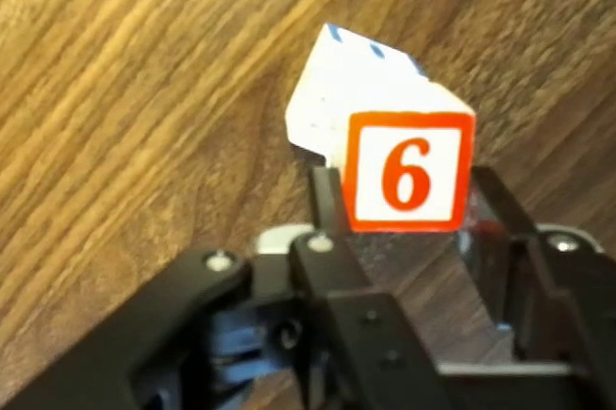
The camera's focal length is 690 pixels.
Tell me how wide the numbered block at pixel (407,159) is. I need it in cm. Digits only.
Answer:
3.0
